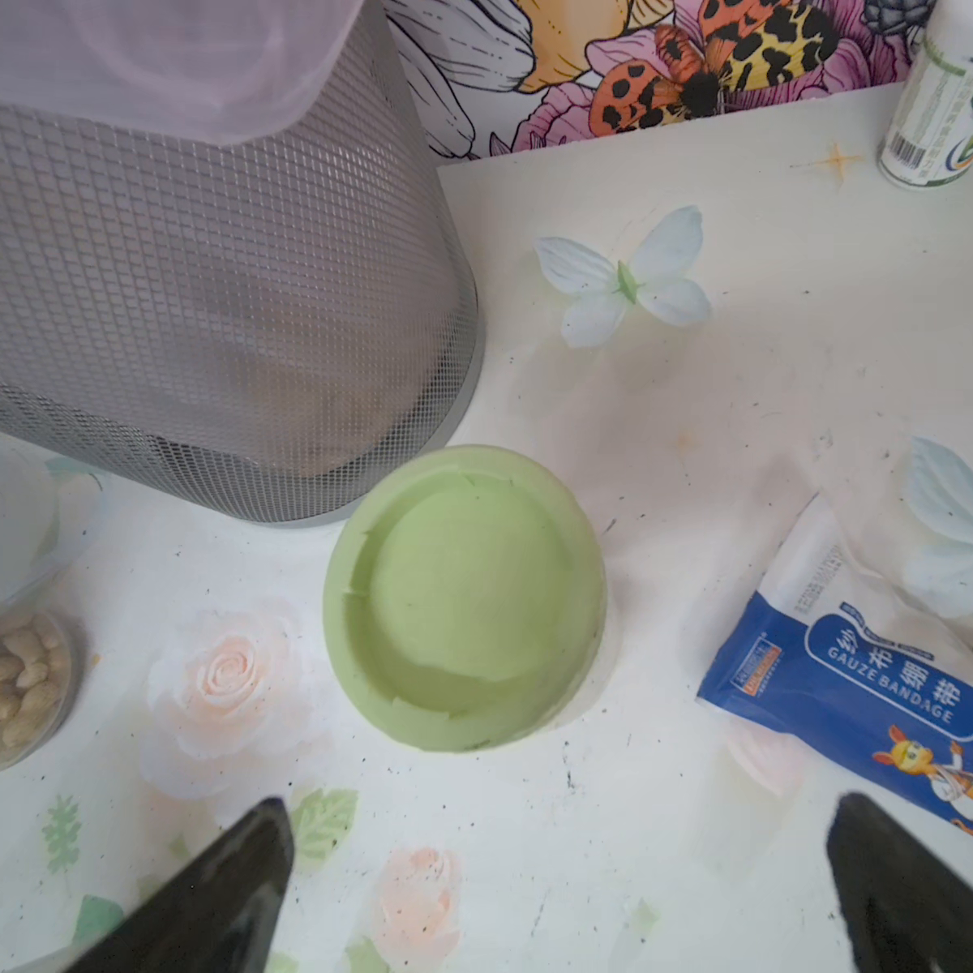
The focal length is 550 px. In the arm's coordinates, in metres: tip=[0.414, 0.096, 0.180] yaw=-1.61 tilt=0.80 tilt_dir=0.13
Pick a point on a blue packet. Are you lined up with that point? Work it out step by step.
Blue packet: pixel (882, 717)
Spot straight below the gripper: (625, 749)
Gap right in the picture ≈ 0.103 m
Gap up in the picture ≈ 0.014 m
Picture right, in the arm's axes = (cos(yaw), sin(yaw)) = (cos(-1.61), sin(-1.61)) = (-0.039, -0.999)
Picture up, in the arm's axes = (-sin(yaw), cos(yaw)) = (0.999, -0.039)
Move = gap right × picture right + gap up × picture up = 0.103 × (-0.039, -0.999) + 0.014 × (0.999, -0.039) = (0.010, -0.103) m
New position = tip + move = (0.414, 0.096) + (0.010, -0.103) = (0.424, -0.007) m
Length of the move = √(0.010² + (-0.103)²) = 0.103 m
Lined up (within 0.02 m)? 0.103 ≥ 0.02, so no
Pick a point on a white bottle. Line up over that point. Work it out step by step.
White bottle: pixel (949, 93)
Spot straight below the gripper: (625, 749)
Gap right in the picture ≈ 0.171 m
Gap up in the picture ≈ 0.287 m
Picture right, in the arm's axes = (cos(yaw), sin(yaw)) = (cos(-1.61), sin(-1.61)) = (-0.039, -0.999)
Picture up, in the arm's axes = (-sin(yaw), cos(yaw)) = (0.999, -0.039)
Move = gap right × picture right + gap up × picture up = 0.171 × (-0.039, -0.999) + 0.287 × (0.999, -0.039) = (0.280, -0.182) m
New position = tip + move = (0.414, 0.096) + (0.280, -0.182) = (0.694, -0.086) m
Length of the move = √(0.280² + (-0.182)²) = 0.334 m
Lined up already (within 0.02 m)? 0.334 ≥ 0.02, so no
